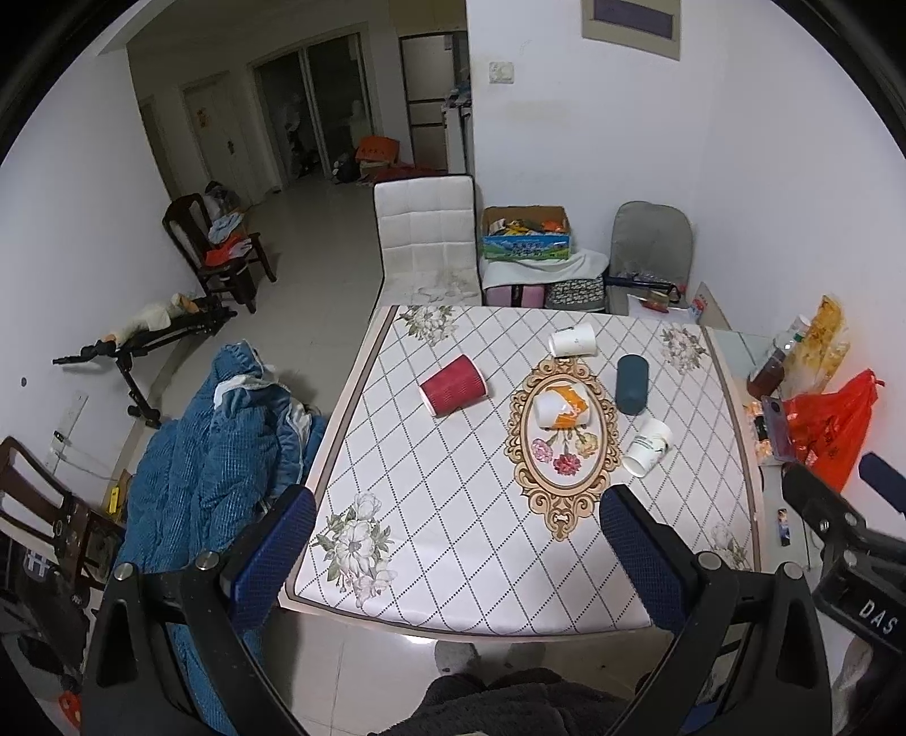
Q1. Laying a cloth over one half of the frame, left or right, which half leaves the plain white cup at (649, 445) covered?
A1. right

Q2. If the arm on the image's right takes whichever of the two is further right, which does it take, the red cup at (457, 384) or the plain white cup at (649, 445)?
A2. the plain white cup

